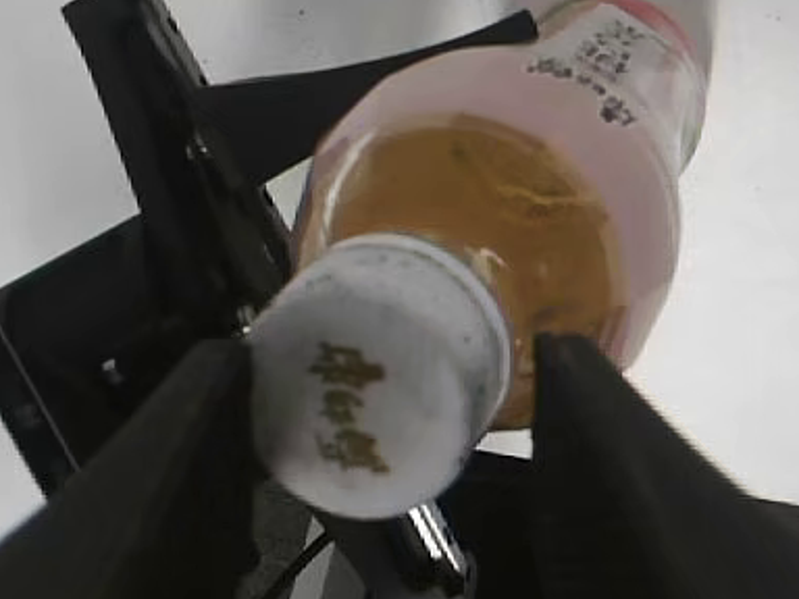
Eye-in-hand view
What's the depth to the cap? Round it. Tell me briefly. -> Close to 0.11 meters.
